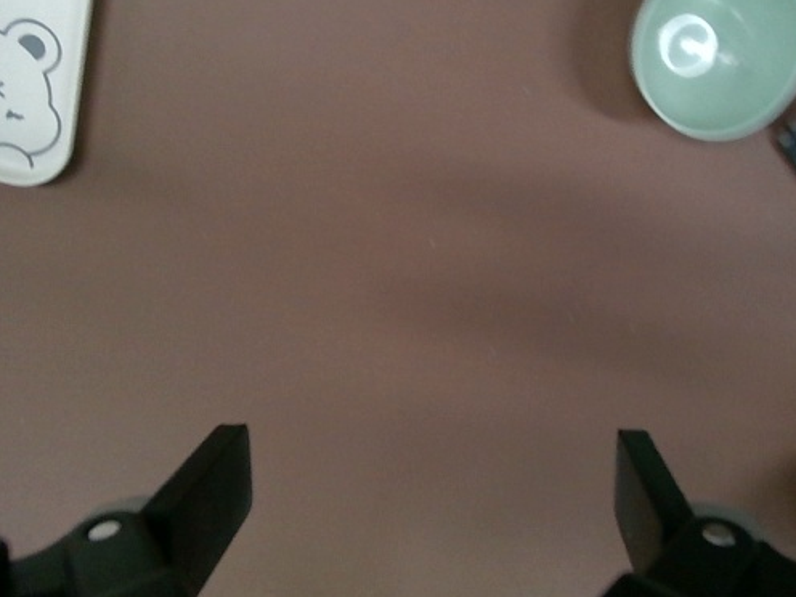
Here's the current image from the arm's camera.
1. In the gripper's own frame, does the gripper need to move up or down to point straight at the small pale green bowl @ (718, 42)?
up
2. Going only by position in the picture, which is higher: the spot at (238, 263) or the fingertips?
the spot at (238, 263)
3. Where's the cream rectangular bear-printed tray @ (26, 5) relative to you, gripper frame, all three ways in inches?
left 11.2 inches, up 6.7 inches and forward 10.4 inches
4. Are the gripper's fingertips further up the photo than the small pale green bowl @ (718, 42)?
no
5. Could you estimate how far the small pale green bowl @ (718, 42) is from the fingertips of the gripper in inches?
about 15.3 inches
